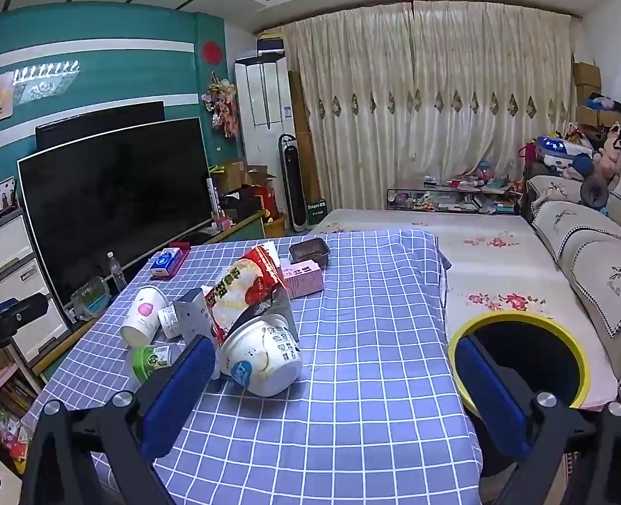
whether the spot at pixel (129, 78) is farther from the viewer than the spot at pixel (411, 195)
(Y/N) N
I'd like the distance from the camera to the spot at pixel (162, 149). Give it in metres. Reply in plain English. Close to 1.76 m.
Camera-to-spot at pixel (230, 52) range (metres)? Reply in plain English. Roughly 2.40 m.
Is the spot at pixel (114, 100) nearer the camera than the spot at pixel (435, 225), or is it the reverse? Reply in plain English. Looks like the spot at pixel (114, 100).
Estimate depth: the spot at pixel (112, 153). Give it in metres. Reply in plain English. Roughly 1.42 m.
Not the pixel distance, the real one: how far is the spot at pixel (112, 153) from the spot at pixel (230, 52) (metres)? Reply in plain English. Best guess: 1.78 m.
